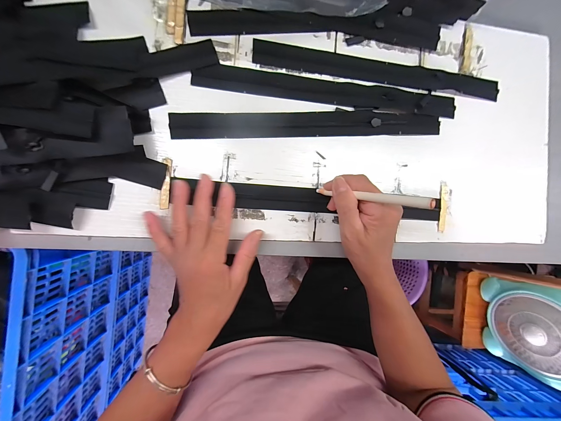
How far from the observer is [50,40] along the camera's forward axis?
251 millimetres

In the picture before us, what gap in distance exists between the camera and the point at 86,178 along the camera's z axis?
0.856 feet

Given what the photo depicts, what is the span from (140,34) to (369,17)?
10.89 inches

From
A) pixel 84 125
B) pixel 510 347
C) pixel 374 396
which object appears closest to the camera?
pixel 84 125

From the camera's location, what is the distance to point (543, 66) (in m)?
0.362

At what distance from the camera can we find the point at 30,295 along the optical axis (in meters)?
0.401

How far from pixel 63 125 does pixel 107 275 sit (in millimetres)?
563

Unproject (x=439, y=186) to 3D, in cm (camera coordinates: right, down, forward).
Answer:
(22.1, -3.4, 33.5)

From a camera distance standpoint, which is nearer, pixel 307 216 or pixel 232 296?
pixel 232 296

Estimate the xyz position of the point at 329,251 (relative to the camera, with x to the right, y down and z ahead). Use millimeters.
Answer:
(64, 53, 315)

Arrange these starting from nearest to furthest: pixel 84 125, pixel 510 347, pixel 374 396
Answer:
pixel 84 125
pixel 374 396
pixel 510 347

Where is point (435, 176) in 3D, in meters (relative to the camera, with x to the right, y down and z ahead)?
(0.216, -0.048, 0.335)

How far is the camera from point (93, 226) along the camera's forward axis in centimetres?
27.0

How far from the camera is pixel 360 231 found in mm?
253

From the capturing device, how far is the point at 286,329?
1.630 feet

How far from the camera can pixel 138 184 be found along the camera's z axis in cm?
27.9

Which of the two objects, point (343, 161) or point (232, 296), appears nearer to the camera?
point (232, 296)

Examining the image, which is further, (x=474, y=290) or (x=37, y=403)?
(x=474, y=290)

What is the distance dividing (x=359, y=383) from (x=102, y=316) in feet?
2.242

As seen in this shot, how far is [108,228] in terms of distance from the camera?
27.3 centimetres

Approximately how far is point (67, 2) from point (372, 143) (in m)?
0.384

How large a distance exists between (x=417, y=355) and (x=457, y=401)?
0.057m

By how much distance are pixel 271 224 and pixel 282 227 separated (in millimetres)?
14
